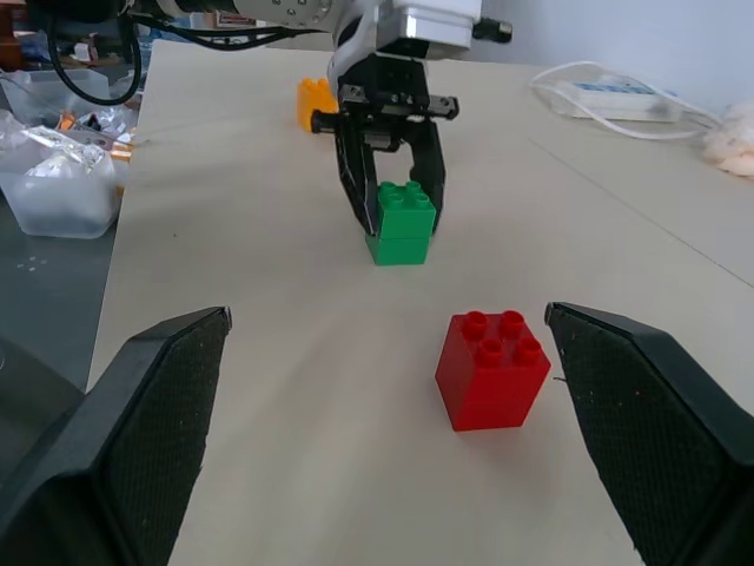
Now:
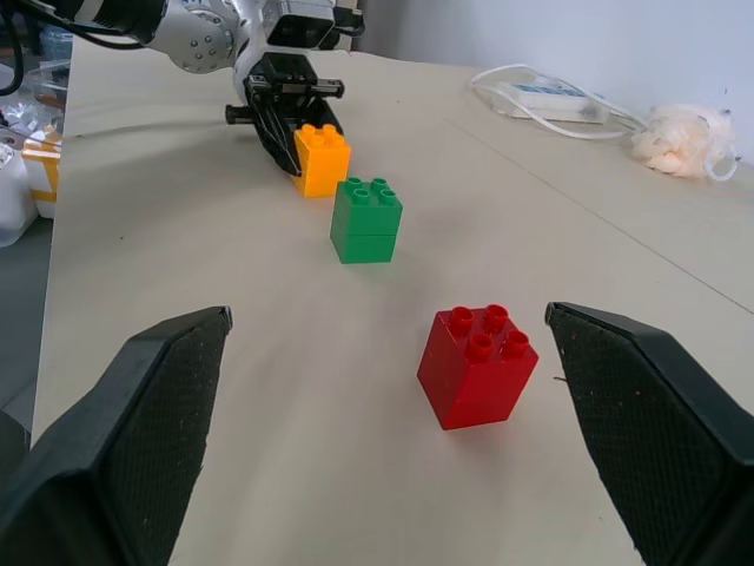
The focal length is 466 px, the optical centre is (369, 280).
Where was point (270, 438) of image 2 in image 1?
[287, 426]
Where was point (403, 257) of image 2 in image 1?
[436, 260]
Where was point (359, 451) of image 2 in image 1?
[369, 444]
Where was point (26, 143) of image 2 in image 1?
[114, 144]
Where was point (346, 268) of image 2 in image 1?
[380, 270]
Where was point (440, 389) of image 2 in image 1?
[453, 391]
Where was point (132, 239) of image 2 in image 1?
[184, 238]
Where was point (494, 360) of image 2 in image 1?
[503, 366]
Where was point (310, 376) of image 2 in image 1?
[331, 372]
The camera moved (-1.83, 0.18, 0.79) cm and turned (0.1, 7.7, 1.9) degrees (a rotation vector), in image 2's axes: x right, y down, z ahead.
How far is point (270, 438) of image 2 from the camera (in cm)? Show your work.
Match in image 1: (287, 426)
Lens distortion: small
Corrected for the turn = (287, 426) rotated by (-0.1, -7.7, -1.9) degrees = (226, 436)
Parallax in x = 226 - 270 = -44 px
Pixels from centre = 226 - 369 = -143 px
Depth = (focal length × move right - pixels from centre × move ahead) / parallax = (466 × (-1.83) - (-143) × 0.79) / (-44) = (-852.78 - (-112.97)) / (-44) = -739.81 / (-44) = 16.8 cm
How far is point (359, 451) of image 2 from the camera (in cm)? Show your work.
Match in image 1: (369, 444)
Lens distortion: small
Corrected for the turn = (369, 444) rotated by (-0.1, -7.7, -1.9) degrees = (312, 447)
Parallax in x = 312 - 359 = -47 px
Pixels from centre = 312 - 369 = -57 px
Depth = (focal length × move right - pixels from centre × move ahead) / parallax = (466 × (-1.83) - (-57) × 0.79) / (-47) = (-852.78 - (-45.03)) / (-47) = -807.75 / (-47) = 17.2 cm
